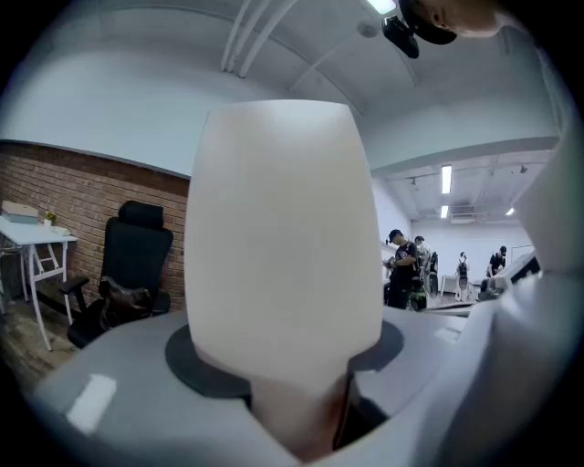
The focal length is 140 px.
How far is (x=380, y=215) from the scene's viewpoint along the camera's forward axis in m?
2.67

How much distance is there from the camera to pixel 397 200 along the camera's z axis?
140.61 inches

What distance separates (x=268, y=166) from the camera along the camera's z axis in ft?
0.20

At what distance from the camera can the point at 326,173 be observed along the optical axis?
0.06 meters

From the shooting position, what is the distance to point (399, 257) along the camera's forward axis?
61.56 inches

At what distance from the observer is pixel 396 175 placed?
8.884 ft

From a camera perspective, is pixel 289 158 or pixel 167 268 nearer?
pixel 289 158

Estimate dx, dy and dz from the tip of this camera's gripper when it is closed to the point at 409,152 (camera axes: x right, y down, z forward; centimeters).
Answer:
(139.4, -98.0, 107.1)

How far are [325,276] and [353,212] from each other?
3.4 cm

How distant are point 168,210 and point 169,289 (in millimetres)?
632

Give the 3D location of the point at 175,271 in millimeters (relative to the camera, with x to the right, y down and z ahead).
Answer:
(-901, 316, 882)

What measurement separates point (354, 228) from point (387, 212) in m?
3.79

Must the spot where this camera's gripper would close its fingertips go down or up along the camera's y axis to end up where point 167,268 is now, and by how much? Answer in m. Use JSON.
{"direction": "down", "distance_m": 0.238}

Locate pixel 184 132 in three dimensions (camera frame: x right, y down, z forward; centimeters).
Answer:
(-83.4, -78.7, 79.1)

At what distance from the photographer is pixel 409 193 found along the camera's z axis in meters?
3.26

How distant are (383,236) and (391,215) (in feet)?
2.80

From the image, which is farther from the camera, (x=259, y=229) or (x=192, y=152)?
(x=192, y=152)

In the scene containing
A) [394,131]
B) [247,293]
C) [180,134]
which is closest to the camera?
[247,293]

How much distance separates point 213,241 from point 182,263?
47.81 inches

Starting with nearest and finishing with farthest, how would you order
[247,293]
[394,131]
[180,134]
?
[247,293] → [180,134] → [394,131]

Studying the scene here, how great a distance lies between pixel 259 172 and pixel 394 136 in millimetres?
2197

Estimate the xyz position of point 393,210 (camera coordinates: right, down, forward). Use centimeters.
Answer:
(291.9, -59.9, 331.3)

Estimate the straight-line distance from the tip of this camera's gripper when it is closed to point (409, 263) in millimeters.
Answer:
1961

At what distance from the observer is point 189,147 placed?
0.83 meters

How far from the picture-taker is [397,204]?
3.55m

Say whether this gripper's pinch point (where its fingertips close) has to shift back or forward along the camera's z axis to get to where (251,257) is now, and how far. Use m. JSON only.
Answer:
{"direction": "back", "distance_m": 0.055}

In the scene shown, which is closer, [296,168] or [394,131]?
[296,168]
